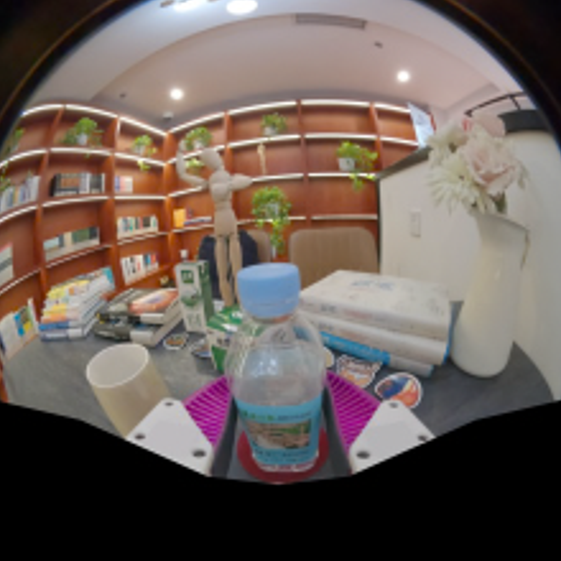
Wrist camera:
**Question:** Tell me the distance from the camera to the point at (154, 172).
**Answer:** 218 centimeters

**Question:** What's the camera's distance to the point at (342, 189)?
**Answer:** 217 centimeters

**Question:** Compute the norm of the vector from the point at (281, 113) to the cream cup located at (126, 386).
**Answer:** 270 centimeters

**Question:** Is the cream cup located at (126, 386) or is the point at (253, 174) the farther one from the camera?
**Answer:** the point at (253, 174)

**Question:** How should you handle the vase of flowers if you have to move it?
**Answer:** Grip the vase body gently and keep it upright so it doesn't tip over or damage the flowers.

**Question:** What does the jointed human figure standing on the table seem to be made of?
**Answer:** It seems to be made of wood.

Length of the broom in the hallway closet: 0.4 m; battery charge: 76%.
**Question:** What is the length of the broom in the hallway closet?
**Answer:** 0.4 m

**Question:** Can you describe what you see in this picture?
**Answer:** A clear plastic bottle with a blue cap sits at the gripper over a grey table holding a cup, books, a carton, a jointed figure and a vase of flowers, with shelves of books and plants behind.

